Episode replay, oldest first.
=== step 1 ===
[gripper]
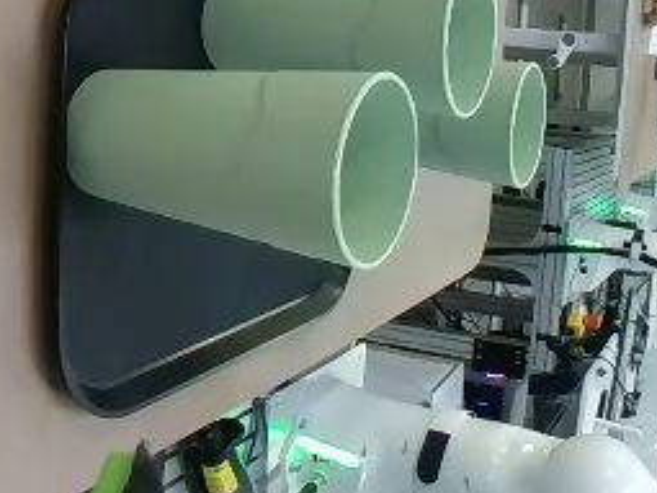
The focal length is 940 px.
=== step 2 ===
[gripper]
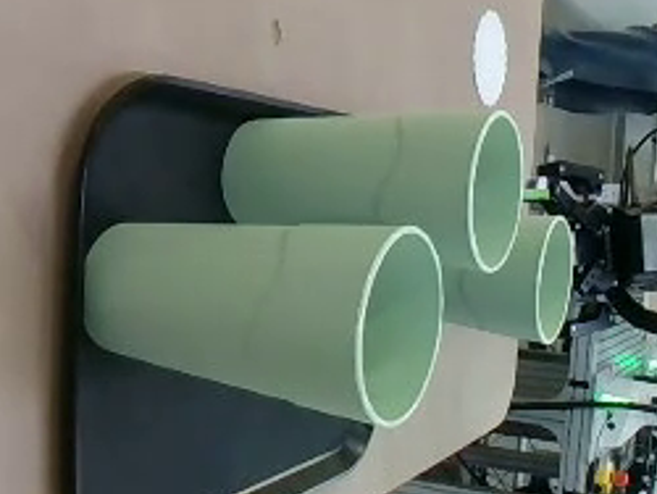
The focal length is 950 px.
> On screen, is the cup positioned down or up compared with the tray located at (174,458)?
up
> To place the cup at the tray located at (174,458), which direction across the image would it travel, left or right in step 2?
left
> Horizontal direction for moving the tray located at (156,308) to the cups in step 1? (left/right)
right
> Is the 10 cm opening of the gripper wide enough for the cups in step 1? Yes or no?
yes
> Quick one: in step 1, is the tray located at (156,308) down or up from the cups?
down
